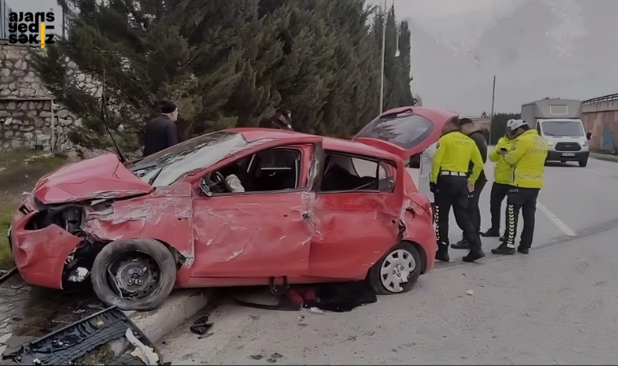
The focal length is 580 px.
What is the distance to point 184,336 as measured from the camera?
15.0 ft

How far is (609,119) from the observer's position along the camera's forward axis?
3616 centimetres

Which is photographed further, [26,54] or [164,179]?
[26,54]

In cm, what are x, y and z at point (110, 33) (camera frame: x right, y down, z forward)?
(-358, -269, 1038)

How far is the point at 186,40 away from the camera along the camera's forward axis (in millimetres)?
10156

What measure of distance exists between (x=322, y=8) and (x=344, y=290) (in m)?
14.2

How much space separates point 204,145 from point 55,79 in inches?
240

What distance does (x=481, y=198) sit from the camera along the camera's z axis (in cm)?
1212

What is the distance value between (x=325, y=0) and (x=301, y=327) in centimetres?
1507

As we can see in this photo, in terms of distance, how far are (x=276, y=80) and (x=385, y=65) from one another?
65.1 ft

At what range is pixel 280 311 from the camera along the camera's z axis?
5.14m

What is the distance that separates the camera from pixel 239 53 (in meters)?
11.3

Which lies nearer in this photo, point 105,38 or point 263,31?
point 105,38

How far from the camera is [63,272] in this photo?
458 cm

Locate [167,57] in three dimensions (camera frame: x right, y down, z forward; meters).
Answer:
(-2.48, -2.20, 10.07)

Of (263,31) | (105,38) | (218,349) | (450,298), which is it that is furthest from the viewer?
(263,31)

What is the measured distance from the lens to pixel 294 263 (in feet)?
16.6

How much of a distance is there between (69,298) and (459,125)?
4763 millimetres

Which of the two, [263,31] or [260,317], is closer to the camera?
[260,317]

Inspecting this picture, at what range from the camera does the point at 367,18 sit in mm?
25141

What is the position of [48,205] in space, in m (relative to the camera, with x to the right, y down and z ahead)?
(-2.06, 0.18, 4.55)

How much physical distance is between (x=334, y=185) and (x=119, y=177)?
1937 millimetres

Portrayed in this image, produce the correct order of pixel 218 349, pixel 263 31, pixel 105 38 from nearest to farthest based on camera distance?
pixel 218 349, pixel 105 38, pixel 263 31
